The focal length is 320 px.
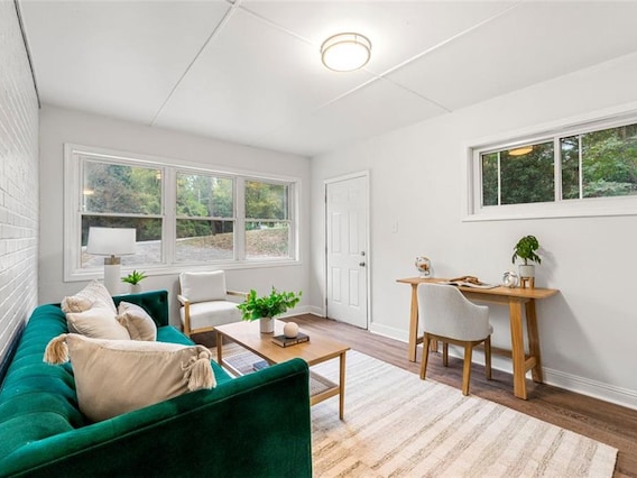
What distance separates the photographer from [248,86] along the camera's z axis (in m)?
2.65

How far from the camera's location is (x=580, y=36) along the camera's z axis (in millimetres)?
2064

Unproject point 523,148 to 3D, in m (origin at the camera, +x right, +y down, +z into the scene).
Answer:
(1.86, -0.82, 2.94)

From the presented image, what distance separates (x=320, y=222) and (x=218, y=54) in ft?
9.67

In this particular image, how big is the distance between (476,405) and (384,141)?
2.88 m

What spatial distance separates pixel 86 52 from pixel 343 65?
1750 millimetres

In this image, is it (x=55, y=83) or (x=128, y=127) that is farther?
(x=128, y=127)

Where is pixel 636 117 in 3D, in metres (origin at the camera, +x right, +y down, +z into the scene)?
(2.29, -0.88, 2.35)

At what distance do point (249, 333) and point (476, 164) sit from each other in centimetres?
266

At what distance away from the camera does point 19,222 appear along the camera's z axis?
1.73m

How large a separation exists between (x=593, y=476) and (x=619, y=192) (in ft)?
6.44

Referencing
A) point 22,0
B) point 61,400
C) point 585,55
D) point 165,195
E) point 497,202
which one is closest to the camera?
point 61,400

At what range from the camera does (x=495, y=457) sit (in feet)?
5.76

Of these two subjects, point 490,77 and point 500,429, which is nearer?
point 500,429

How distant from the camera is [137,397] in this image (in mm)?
912

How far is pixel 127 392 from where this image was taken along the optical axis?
0.92 meters

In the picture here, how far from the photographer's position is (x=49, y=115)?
2.99m

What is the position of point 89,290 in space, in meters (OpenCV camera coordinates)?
(-1.50, 0.33, 2.03)

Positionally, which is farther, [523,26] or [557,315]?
[557,315]

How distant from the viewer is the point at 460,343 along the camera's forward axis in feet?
8.07

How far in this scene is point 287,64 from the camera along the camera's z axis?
2.31 meters

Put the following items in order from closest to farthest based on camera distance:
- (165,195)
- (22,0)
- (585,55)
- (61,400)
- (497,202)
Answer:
(61,400) < (22,0) < (585,55) < (497,202) < (165,195)

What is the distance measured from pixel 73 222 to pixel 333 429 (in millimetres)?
3106
